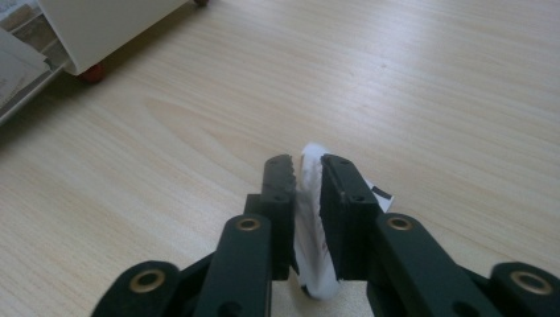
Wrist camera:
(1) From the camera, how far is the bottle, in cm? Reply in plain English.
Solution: No bottle in view, so I can't say.
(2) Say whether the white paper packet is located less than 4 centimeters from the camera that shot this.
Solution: no
